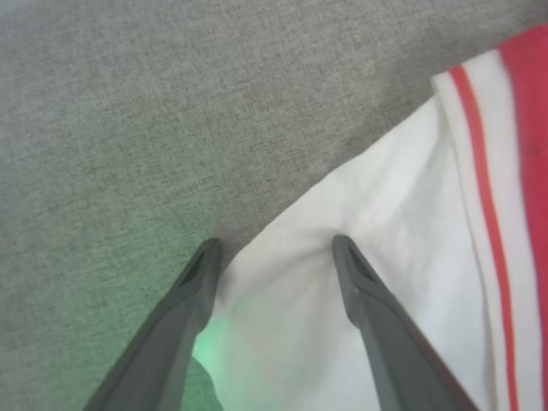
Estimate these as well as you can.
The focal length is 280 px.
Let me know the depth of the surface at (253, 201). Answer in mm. 115 mm
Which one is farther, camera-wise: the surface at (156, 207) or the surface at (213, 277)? the surface at (156, 207)
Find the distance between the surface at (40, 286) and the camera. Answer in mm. 115 mm
